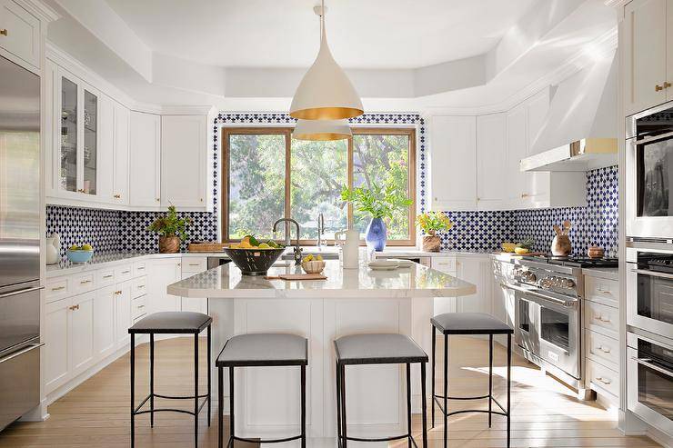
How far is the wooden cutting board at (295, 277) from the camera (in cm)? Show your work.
Endpoints: (263, 277), (327, 277)
Real span: about 32.5 cm
Span in the image = 327 - 263 = 64 px
Focal length: about 530 px
Depth = focal length * real span / span in the image = 530 * 32.5 / 64 = 269.1 cm
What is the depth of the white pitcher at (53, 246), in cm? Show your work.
Endpoints: (53, 232), (53, 264)
Real span: about 23.5 cm
Span in the image = 264 - 232 = 32 px
Depth = focal length * real span / span in the image = 530 * 23.5 / 32 = 389.2 cm
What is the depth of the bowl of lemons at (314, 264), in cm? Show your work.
Endpoints: (301, 264), (325, 264)
Real span: about 12.9 cm
Span in the image = 325 - 301 = 24 px
Depth = focal length * real span / span in the image = 530 * 12.9 / 24 = 284.9 cm
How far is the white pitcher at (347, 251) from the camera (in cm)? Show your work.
Endpoints: (347, 228), (350, 269)
Real span: about 25.0 cm
Span in the image = sqrt((350 - 347)^2 + (269 - 228)^2) = 41 px
Depth = focal length * real span / span in the image = 530 * 25.0 / 41 = 323.2 cm
